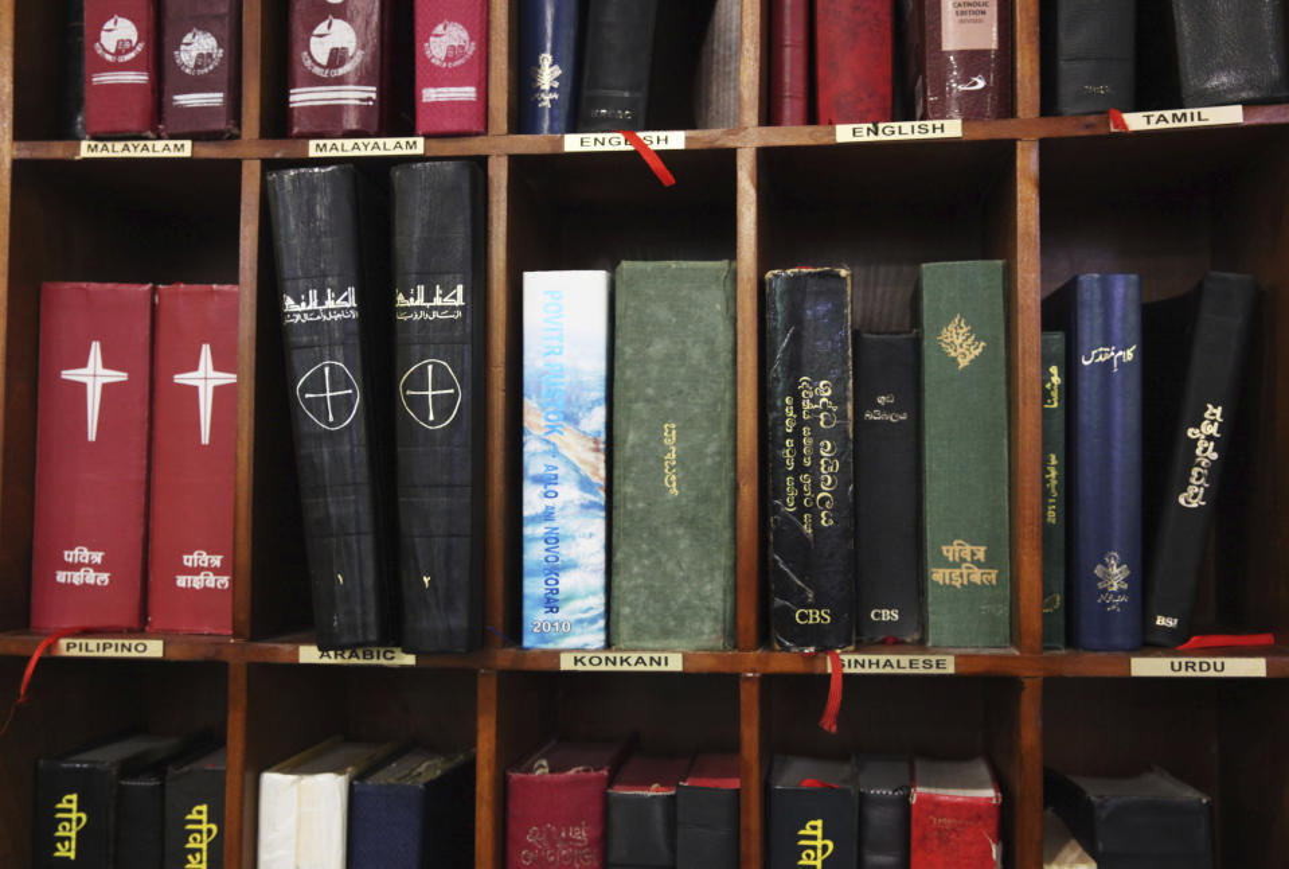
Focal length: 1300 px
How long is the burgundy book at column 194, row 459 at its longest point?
~208 mm
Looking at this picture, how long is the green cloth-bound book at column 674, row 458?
~219 mm
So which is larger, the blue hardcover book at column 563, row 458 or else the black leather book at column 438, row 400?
the black leather book
